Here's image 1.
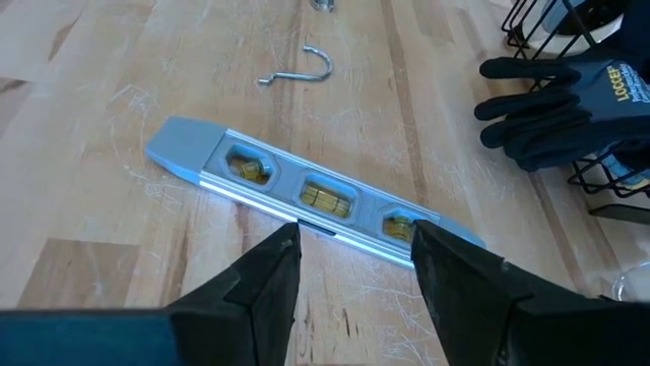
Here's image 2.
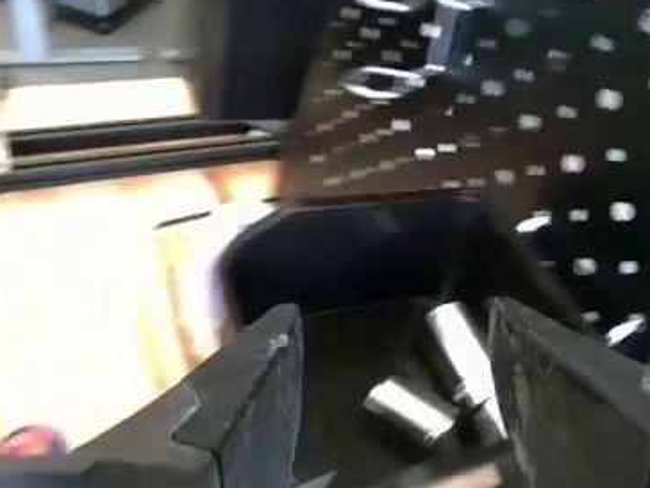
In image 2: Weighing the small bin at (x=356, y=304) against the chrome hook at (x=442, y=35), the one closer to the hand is the small bin.
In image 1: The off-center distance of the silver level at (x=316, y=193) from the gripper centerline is 16 millimeters left.
